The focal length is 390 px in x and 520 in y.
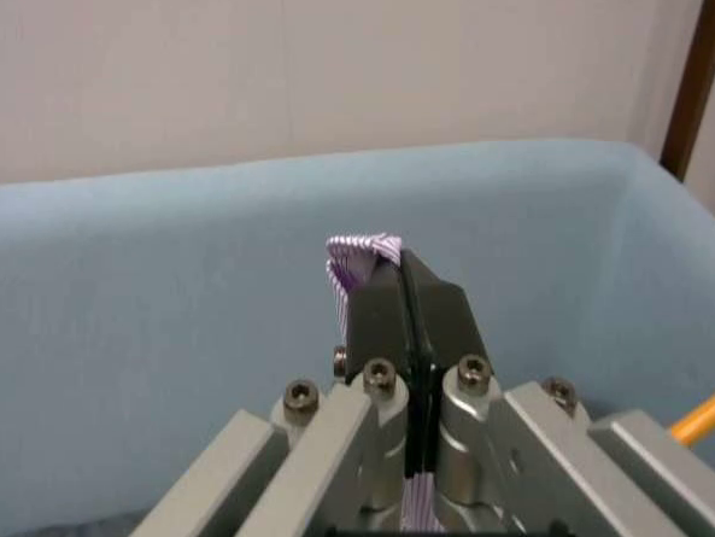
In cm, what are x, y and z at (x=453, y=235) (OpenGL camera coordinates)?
(15.6, 4.0, -64.1)

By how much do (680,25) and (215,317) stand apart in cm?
97.5

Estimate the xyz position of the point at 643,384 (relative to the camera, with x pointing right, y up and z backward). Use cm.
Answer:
(50.6, -15.4, -68.7)

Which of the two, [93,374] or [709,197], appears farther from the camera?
[709,197]

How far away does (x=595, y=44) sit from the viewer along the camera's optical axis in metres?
0.75

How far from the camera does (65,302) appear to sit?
20.06 inches

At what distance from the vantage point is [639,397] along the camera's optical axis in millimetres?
694

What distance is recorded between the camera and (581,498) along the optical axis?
61 millimetres

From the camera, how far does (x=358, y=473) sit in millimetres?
77

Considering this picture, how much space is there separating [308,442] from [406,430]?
0.03 metres

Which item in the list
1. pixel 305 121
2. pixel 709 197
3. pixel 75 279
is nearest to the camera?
pixel 75 279

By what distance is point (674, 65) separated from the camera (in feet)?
2.65

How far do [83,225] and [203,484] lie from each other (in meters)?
0.55

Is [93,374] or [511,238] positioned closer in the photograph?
[93,374]

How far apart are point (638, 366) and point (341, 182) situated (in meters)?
0.58

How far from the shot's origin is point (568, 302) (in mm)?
740

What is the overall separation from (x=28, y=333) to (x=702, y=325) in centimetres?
96.0

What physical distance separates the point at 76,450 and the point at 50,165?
12.18 inches

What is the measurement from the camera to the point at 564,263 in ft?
2.34

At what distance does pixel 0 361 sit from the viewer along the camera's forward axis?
505mm

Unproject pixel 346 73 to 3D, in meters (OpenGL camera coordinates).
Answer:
(-0.018, 0.236, -0.639)

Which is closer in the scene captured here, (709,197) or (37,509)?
(37,509)

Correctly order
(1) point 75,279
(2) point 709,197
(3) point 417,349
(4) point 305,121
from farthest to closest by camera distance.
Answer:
(2) point 709,197 → (4) point 305,121 → (1) point 75,279 → (3) point 417,349
